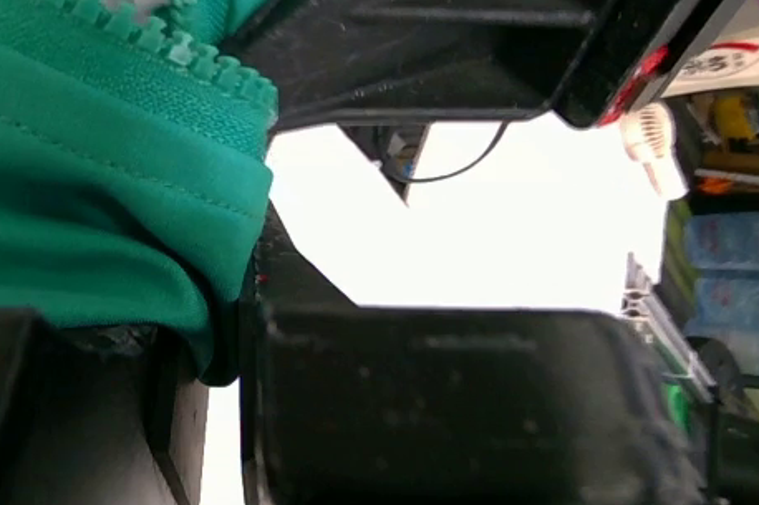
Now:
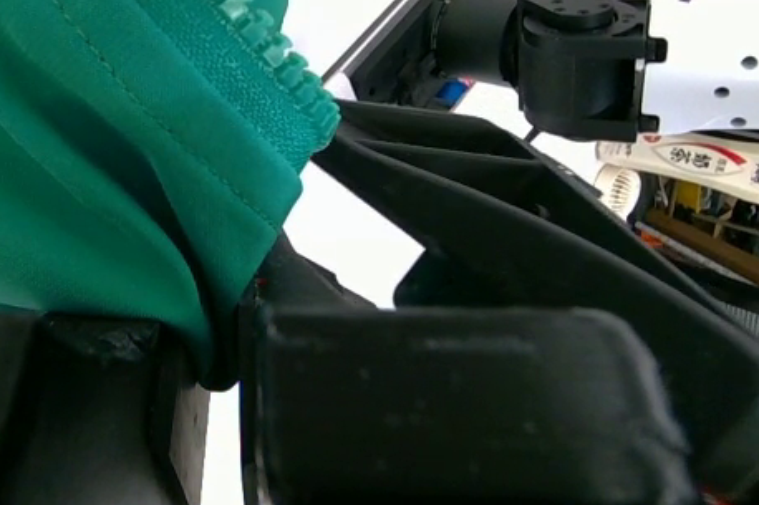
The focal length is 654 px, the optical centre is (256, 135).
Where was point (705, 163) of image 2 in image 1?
[721, 64]
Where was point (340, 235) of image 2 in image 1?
[370, 262]
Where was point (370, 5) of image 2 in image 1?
hidden
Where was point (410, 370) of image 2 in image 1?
on the gripper
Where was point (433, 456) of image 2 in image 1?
on the gripper
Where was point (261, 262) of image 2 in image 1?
on the gripper
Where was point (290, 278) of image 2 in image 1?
on the gripper
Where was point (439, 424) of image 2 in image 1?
on the gripper
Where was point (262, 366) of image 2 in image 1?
on the gripper
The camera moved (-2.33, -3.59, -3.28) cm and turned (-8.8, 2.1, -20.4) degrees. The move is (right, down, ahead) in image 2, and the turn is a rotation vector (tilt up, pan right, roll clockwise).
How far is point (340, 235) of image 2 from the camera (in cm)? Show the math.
Match in image 1: (370, 262)
Lens distortion: small
Corrected for the turn = (370, 262) rotated by (8.8, -2.1, 20.4) degrees = (311, 188)
Disparity in y = 188 - 235 = -47 px
Pixels from centre = 188 - 135 = 53 px
Depth = (focal length * move down - pixels from centre * move ahead) / disparity = (654 * (-3.59) - 53 * (-3.28)) / (-47) = (-2347.86 - (-173.84)) / (-47) = -2174.02 / (-47) = 46.3 cm
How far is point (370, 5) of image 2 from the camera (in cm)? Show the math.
Match in image 1: hidden, so can't triangulate
Depth ≈ 43.0 cm
